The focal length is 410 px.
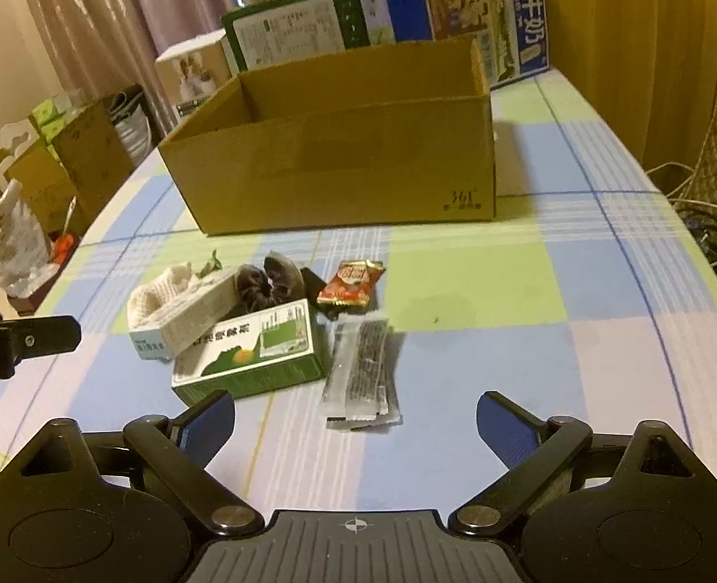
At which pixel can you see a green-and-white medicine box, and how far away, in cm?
(255, 356), 29.6 cm

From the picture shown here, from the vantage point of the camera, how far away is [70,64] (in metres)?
1.449

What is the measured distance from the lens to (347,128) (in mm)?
347

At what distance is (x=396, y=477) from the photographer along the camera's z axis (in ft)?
0.795

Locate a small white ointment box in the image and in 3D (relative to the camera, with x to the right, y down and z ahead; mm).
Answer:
(194, 316), at (-126, 19, 306)

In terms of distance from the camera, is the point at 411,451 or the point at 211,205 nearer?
the point at 411,451

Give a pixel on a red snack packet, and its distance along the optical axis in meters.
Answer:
(350, 283), 0.344 meters

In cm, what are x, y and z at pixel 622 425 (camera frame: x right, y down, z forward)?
(17.4, 8.8, 22.6)

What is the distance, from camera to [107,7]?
123.5 centimetres

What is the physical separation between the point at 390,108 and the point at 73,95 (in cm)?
154.8

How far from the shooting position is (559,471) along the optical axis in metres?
0.067

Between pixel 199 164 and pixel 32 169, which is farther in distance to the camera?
pixel 32 169

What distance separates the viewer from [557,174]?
429 mm

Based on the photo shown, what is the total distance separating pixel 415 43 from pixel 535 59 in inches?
12.50

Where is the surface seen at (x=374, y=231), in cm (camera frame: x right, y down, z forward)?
(1.6, -6.0, 42.1)

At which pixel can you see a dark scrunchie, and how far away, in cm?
(269, 286), 35.5 cm

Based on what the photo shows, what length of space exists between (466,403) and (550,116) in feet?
1.527

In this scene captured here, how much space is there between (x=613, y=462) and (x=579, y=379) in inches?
8.25

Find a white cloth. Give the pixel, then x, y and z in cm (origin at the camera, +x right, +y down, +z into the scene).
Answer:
[155, 291], at (-18.2, 0.0, 34.4)

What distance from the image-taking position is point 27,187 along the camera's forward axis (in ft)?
3.369

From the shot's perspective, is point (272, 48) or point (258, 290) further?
point (272, 48)

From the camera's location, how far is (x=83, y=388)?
0.347m
